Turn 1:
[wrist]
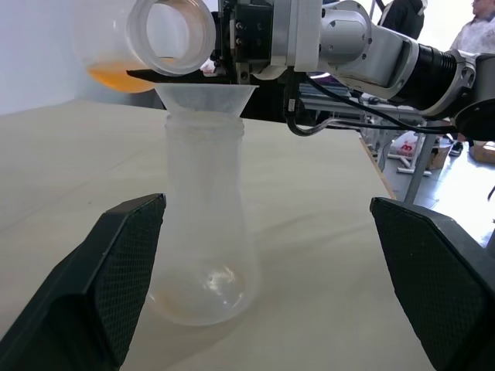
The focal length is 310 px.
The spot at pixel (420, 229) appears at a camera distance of 74 mm.
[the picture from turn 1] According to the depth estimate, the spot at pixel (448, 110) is 279 mm from the camera.
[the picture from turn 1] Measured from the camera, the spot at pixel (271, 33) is 188 mm away.
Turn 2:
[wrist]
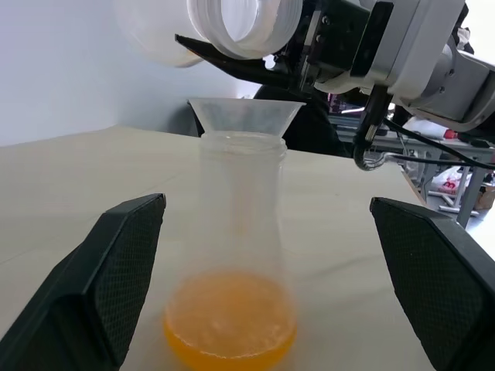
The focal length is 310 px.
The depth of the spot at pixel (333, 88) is 192 mm.
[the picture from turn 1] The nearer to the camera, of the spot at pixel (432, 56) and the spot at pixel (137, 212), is the spot at pixel (137, 212).
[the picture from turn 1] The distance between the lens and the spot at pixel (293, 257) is 276 mm.
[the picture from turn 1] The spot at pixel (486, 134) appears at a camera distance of 276 mm.
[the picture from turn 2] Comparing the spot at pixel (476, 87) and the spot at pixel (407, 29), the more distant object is the spot at pixel (476, 87).
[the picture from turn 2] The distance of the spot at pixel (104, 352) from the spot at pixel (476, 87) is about 279 mm.
